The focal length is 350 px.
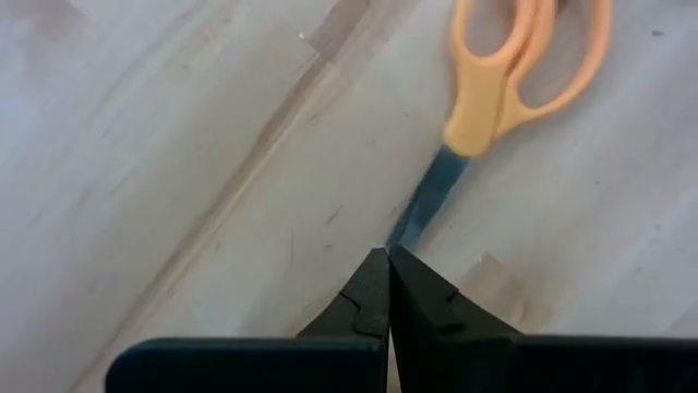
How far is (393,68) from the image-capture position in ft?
0.44

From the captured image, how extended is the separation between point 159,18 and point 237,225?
0.272 feet

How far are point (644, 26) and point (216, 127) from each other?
168 millimetres

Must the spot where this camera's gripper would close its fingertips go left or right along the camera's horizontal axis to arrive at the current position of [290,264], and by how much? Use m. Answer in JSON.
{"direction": "left", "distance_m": 0.035}

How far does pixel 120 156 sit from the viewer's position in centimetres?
13.8

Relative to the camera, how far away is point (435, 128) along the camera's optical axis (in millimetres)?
138

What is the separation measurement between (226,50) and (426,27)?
76 mm

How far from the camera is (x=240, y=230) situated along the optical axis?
0.14 metres

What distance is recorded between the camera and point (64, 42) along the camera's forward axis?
0.429 feet

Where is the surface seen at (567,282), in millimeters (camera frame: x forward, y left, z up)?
(148, -91, -35)

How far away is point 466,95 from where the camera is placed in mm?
134

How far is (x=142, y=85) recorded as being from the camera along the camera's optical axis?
13.4 centimetres

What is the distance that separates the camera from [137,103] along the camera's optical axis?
13.5cm

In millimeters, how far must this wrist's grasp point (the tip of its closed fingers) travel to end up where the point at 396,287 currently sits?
26

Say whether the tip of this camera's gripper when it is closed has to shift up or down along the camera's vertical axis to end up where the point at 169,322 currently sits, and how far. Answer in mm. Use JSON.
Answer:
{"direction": "down", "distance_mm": 33}

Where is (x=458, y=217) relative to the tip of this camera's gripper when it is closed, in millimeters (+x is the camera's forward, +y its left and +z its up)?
(34, -33, 12)

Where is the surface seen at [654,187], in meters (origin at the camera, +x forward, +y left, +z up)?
(0.143, -0.124, 0.005)

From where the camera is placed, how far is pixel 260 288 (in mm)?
147

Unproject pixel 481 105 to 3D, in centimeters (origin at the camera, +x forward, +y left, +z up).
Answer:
(13.3, -4.9, 3.6)

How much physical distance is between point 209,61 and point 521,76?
119 mm

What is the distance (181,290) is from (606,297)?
180mm
